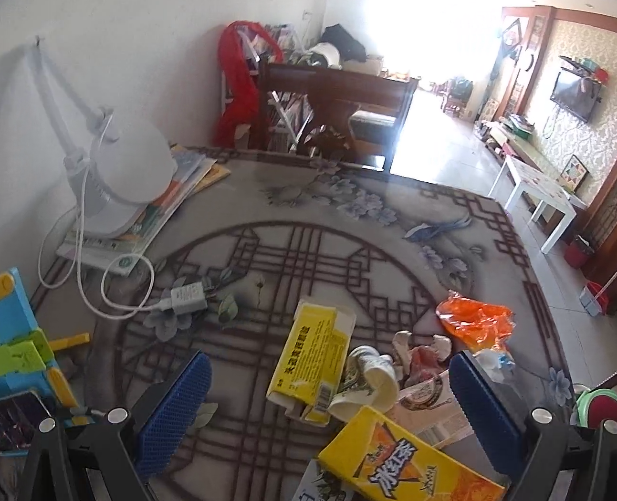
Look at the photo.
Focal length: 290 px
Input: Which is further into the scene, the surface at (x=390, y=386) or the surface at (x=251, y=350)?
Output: the surface at (x=251, y=350)
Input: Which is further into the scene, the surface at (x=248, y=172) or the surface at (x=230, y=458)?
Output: the surface at (x=248, y=172)
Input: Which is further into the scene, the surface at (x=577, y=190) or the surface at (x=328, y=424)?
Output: the surface at (x=577, y=190)
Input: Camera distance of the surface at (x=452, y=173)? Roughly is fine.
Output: 94 inches, roughly.
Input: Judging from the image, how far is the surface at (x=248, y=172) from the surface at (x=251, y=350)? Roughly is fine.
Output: My estimate is 15 inches.
